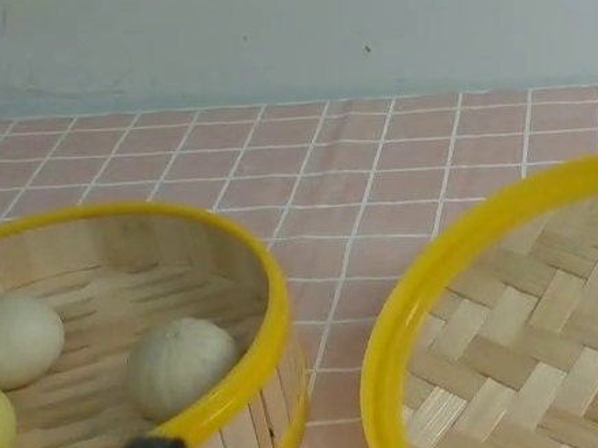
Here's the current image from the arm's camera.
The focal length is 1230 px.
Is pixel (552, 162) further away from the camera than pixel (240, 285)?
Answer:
Yes.
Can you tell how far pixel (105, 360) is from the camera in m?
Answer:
~0.619 metres.
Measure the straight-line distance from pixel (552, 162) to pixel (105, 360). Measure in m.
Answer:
~0.302 metres.
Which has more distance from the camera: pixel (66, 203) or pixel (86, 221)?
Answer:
Pixel (66, 203).
